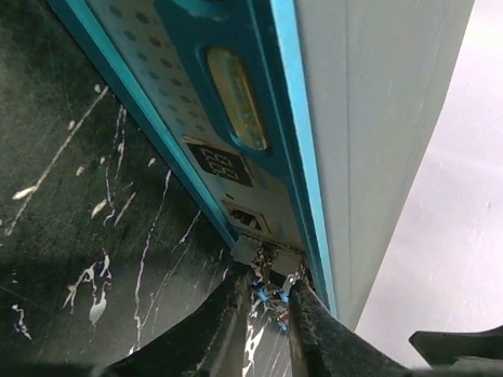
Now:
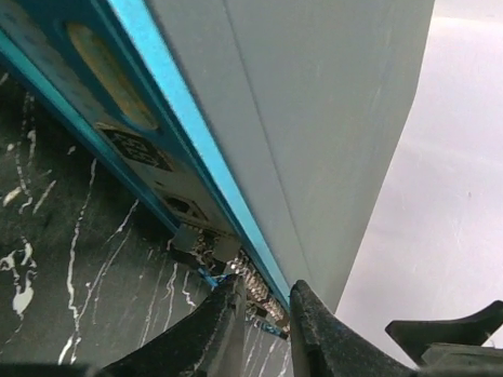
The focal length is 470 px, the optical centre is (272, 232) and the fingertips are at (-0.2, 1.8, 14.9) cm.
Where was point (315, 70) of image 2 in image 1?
[388, 88]
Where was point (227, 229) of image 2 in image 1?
[290, 243]
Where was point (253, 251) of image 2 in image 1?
[318, 266]
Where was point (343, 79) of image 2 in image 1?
[403, 94]
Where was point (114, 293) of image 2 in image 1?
[171, 302]
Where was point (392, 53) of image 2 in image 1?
[437, 67]
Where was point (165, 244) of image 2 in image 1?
[218, 254]
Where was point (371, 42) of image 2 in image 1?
[427, 58]
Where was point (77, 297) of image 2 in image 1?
[141, 307]
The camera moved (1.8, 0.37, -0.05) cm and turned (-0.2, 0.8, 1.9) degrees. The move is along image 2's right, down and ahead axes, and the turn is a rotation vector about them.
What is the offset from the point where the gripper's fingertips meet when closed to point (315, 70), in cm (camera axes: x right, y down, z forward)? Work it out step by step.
Match in image 1: (388, 88)
Lens distortion: small
With the camera's turn undone = (388, 88) rotated by (0.2, -0.8, -1.9) degrees = (376, 83)
Shift in x = 376 − 315 = 61 px
Pixels from centre = 376 − 272 = 104 px
Depth = (focal length × move right − pixels from centre × move ahead) / shift = (470 × 1.8 − 104 × (-0.05)) / 61 = (846 − (-5.2)) / 61 = 851.2 / 61 = 14.0 cm
Right of the camera = (x − centre x) × depth / focal length = (315 − 272) × 14.0 / 470 = 1.3 cm
Down from the camera = (y − centre y) × depth / focal length = (70 − 232) × 14.0 / 470 = -4.8 cm
Offset = (right, down, depth) − fingertips = (1.3, -4.8, 14.0) − (-0.2, 1.8, 14.9) = (1.5, -6.6, -0.9) cm
Would closing now pinch that exact spot? no
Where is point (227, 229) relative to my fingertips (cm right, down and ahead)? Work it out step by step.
Match in image 1: (290, 243)
Lens distortion: small
With the camera's turn undone = (290, 243) rotated by (0.2, -0.8, -1.9) degrees = (284, 241)
Shift in x = 284 − 227 = 57 px
Pixels from centre = 284 − 272 = 12 px
Depth = (focal length × move right − pixels from centre × move ahead) / shift = (470 × 1.8 − 12 × (-0.05)) / 57 = (846 − (-0.6)) / 57 = 846.6 / 57 = 14.9 cm
Right of the camera = (x − centre x) × depth / focal length = (227 − 272) × 14.9 / 470 = -1.4 cm
Down from the camera = (y − centre y) × depth / focal length = (229 − 232) × 14.9 / 470 = -0.1 cm
Offset = (right, down, depth) − fingertips = (-1.4, -0.1, 14.9) − (-0.2, 1.8, 14.9) = (-1.2, -1.9, 0.0) cm
Would closing now pinch that exact spot? maybe
